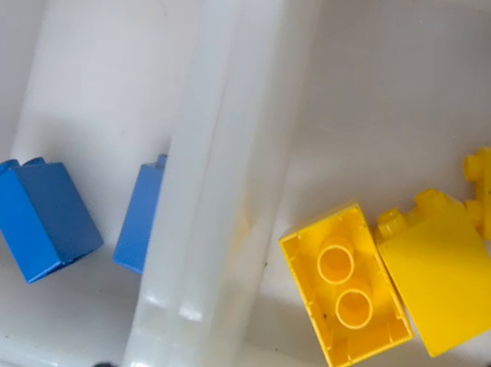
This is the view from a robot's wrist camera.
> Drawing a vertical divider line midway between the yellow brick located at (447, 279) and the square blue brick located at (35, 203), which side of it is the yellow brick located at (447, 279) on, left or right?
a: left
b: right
b
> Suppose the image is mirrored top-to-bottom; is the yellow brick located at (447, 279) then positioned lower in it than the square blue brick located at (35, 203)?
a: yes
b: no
b
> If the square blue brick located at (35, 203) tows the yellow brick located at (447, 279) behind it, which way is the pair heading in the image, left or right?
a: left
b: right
a
